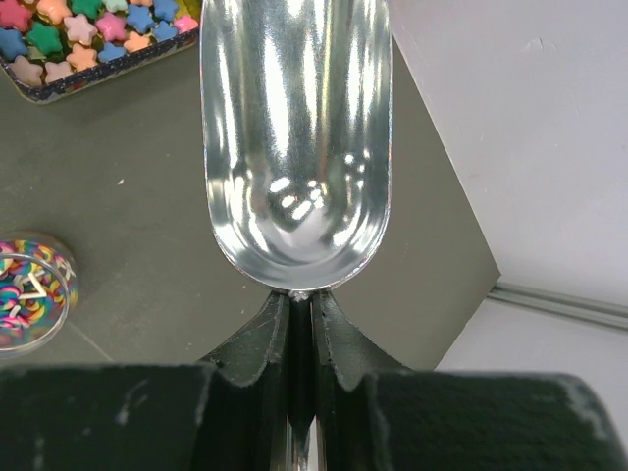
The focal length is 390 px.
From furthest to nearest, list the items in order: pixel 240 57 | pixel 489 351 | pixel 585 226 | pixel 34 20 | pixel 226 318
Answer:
pixel 489 351 > pixel 585 226 > pixel 226 318 > pixel 34 20 > pixel 240 57

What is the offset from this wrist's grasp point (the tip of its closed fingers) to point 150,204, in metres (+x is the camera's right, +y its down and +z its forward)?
(-0.157, -0.054, 0.228)

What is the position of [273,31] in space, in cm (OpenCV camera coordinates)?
(-1.4, -7.3, 13.4)

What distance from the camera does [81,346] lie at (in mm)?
356

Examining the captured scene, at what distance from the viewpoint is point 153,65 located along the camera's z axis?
368 mm

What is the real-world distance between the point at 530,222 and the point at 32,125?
0.635 meters

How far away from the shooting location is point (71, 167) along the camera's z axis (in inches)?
13.33

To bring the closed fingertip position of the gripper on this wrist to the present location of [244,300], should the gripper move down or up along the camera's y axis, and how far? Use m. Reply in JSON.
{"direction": "down", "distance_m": 0.051}

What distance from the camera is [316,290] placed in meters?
0.137

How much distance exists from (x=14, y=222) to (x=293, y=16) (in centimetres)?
31.5

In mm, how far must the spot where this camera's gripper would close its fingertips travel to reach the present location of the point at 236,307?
305

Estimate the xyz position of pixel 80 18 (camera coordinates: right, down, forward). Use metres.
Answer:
(-0.195, -0.184, 0.317)

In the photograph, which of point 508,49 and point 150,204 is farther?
point 508,49

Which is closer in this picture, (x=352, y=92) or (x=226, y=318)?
(x=352, y=92)

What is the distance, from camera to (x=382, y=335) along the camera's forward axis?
56.4cm

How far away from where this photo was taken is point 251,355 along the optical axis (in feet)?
0.265

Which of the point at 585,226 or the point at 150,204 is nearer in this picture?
the point at 150,204

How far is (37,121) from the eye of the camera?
32.3 centimetres

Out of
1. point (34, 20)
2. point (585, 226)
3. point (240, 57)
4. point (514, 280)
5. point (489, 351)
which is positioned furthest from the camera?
point (514, 280)

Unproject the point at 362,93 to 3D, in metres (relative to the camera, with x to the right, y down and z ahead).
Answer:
(0.018, -0.053, 0.141)

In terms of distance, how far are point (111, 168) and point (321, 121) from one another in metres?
0.290

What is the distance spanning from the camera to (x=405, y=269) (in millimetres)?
578

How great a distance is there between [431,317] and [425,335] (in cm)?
3.0

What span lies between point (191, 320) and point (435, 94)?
1.465 feet

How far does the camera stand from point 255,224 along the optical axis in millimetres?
142

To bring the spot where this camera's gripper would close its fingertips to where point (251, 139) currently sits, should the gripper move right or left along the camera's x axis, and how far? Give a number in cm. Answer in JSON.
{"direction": "left", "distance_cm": 1.9}

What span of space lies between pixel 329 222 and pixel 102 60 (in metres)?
0.301
